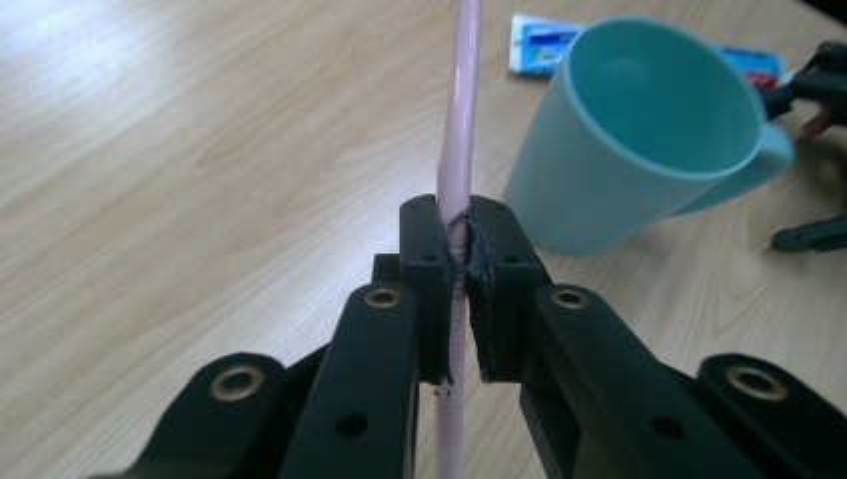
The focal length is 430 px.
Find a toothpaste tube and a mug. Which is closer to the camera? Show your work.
Toothpaste tube: at (542, 34), depth ≈ 30.9 cm
Mug: at (654, 142), depth ≈ 22.8 cm
Comparison: 22.8 < 30.9
Closer: mug
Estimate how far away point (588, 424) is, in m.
0.06
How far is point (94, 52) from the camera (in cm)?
26.0
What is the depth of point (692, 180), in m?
0.16
